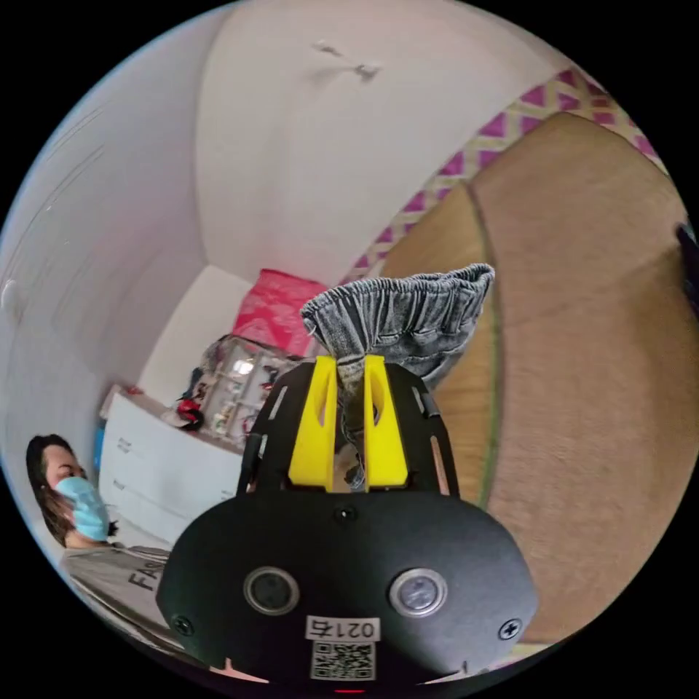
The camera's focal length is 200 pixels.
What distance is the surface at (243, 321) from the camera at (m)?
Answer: 2.30 meters
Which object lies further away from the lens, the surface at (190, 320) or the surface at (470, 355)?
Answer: The surface at (190, 320)
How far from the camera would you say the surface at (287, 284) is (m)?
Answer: 2.46 meters
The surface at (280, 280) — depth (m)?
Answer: 2.45 meters
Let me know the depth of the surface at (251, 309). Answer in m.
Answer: 2.33 meters
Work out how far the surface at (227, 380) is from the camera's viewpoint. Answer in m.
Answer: 2.44 meters
